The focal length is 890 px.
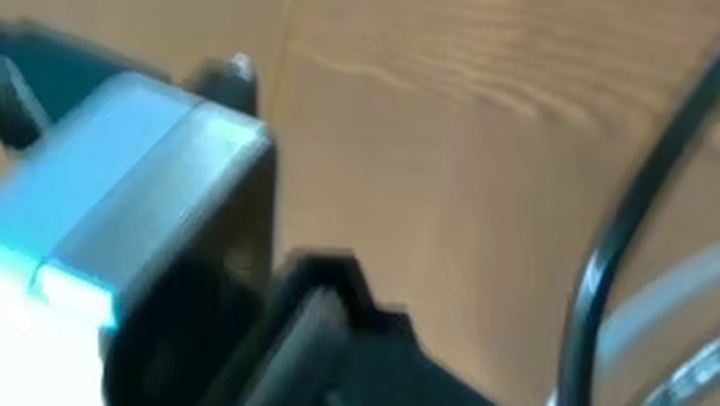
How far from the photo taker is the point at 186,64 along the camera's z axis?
91.6cm

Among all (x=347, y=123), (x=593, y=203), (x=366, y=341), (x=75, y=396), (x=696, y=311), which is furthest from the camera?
(x=347, y=123)

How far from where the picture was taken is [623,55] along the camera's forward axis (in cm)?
49.4

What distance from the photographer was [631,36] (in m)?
0.489

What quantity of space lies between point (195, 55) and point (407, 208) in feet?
1.127

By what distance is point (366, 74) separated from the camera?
0.779m

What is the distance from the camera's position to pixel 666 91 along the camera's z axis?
1.508 ft

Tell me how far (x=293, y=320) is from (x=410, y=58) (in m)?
0.557

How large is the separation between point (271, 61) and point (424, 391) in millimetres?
824

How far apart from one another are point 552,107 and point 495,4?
0.356 feet

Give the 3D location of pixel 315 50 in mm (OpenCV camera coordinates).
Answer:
(-42, -148, 885)

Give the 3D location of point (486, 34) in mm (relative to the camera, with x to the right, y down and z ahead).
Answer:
(90, -117, 620)

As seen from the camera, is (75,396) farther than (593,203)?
No

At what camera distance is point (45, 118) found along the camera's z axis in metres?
0.135

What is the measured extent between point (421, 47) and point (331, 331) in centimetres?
54.8

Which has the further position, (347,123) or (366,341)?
(347,123)

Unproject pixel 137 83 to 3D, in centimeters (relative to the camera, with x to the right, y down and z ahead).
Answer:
(-3.0, -1.6, 12.3)

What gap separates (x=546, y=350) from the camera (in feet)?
1.701

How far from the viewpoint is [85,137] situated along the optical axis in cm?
11.4

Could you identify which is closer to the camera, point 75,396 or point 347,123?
point 75,396

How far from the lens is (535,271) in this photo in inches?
21.11

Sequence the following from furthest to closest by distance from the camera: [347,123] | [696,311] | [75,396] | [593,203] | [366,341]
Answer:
[347,123], [593,203], [696,311], [366,341], [75,396]
